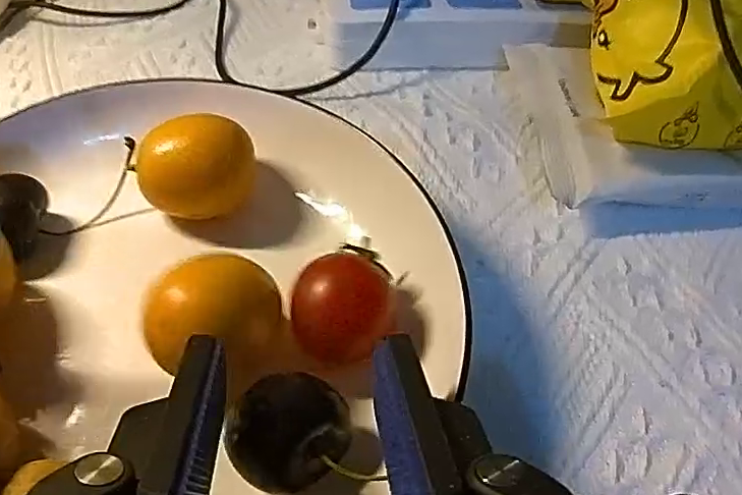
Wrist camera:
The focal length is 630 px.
### Does a 2 inches opening suffice to grasp the tomato seen at [343, 291] across its width? Reply YES or NO.
YES.

### Who's farther from the camera here, the yellow bag seen at [665, 84] or the tomato seen at [343, 291]?
The yellow bag.

### Tell me the distance from the camera to the dark fruit seen at [292, 420].
~4.9 inches.

### If I'm looking through this camera, how far away is the white plate seen at [77, 365]?
~6.3 inches.

